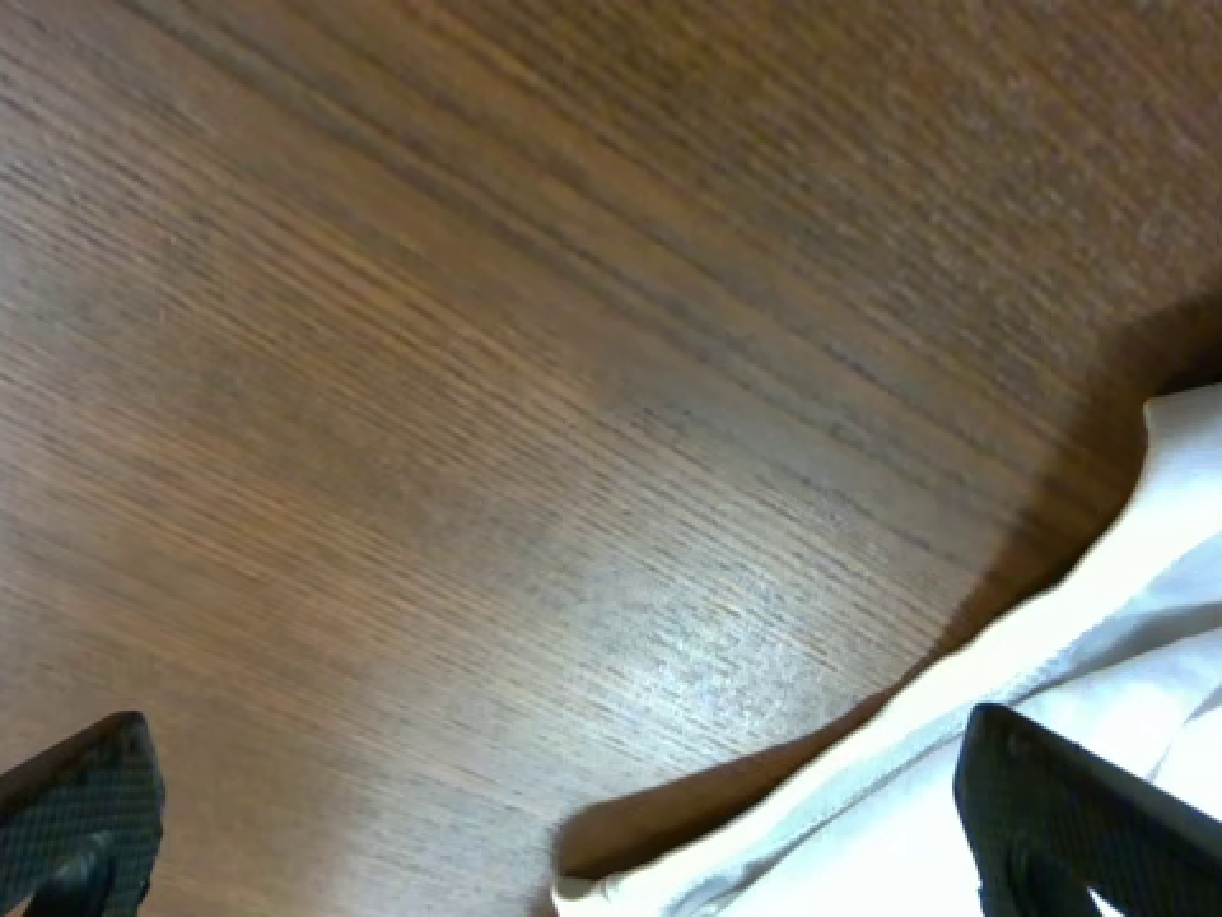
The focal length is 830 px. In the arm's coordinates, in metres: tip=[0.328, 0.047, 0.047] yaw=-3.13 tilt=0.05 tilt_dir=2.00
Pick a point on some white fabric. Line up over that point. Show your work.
White fabric: at (1192, 658)
Going straight down, the gripper lands at: (555, 491)
Offset right in the picture ≈ 0.122 m
Offset up in the picture ≈ -0.031 m
Picture right, in the arm's axes = (cos(yaw), sin(yaw)) = (cos(-3.13), sin(-3.13)) = (-1.000, -0.012)
Picture up, in the arm's axes = (-sin(yaw), cos(yaw)) = (0.012, -1.000)
Move = offset right × picture right + offset up × picture up = 0.122 × (-1.000, -0.012) + (-0.031) × (0.012, -1.000) = (-0.122, 0.030) m
Target = tip + move = (0.328, 0.047) + (-0.122, 0.030) = (0.206, 0.077) m
Distance to move = √((-0.122)² + 0.030²) = 0.126 m
Lined up to begin with (within 0.02 m)? 0.126 ≥ 0.02, so no
